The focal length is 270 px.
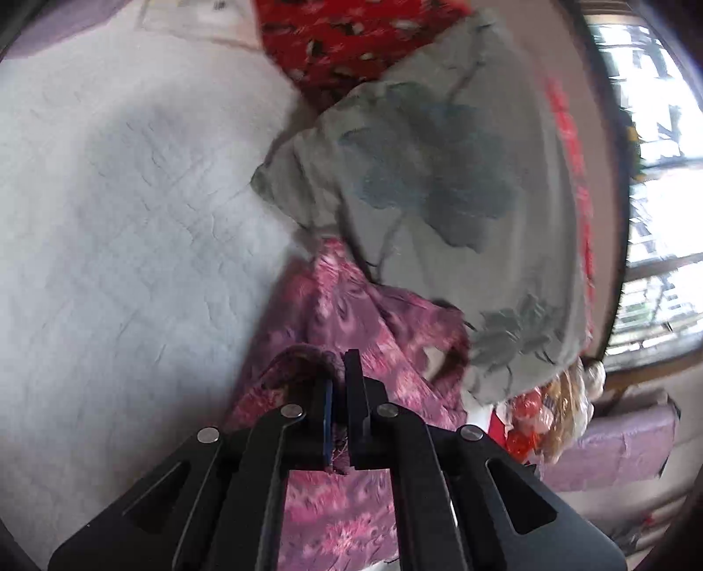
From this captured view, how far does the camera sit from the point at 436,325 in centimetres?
25.9

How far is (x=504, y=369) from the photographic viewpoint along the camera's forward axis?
1.159 feet

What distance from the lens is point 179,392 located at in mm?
126

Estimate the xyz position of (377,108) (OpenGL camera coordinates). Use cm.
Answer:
(2.8, 14.1, -17.5)

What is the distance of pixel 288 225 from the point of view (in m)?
0.215

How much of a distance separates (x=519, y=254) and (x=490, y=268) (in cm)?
3.5

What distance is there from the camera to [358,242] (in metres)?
0.223

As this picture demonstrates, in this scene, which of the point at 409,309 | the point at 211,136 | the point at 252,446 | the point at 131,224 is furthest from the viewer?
the point at 409,309

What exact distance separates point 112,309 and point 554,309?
427 mm

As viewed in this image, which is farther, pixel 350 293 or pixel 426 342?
pixel 426 342

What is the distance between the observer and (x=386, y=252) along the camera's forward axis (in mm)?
230

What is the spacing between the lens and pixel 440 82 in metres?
0.154

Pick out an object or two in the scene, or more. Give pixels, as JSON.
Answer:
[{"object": "red cloth", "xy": [351, 39]}, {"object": "window", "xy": [650, 185]}]

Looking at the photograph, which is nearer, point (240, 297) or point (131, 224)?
point (131, 224)

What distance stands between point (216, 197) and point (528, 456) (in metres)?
1.300

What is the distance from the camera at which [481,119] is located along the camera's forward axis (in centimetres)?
16.3

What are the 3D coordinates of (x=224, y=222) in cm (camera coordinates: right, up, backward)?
(-8.2, 4.7, -17.4)

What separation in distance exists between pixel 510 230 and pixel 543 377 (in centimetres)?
33.9
